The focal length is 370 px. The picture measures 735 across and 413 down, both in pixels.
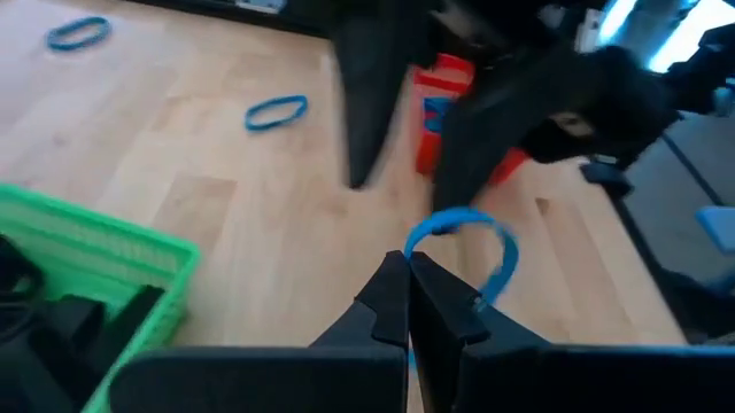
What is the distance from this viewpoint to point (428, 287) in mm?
82

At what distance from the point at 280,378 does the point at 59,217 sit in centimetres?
23.7

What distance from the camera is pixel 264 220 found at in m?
0.291

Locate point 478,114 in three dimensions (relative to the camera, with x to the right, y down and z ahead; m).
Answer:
(0.040, -0.036, 0.139)

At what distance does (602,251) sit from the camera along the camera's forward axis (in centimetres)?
33.9

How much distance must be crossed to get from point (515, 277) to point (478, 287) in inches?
1.43

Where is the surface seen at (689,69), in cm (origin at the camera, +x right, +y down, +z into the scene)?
(48.2, -21.3, 55.6)

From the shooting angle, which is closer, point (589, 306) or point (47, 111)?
point (589, 306)

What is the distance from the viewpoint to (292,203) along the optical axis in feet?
1.008

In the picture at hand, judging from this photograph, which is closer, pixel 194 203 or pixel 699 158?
pixel 194 203

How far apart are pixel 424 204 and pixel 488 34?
0.665 feet

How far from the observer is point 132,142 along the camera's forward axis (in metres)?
0.317

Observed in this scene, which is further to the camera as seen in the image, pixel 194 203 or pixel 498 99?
pixel 194 203

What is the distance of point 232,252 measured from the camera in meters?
0.267

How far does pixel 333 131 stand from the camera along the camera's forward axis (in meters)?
0.378

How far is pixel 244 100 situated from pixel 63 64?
6.98 inches

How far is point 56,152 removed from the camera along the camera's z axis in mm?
295

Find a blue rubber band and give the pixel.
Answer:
(461, 230)
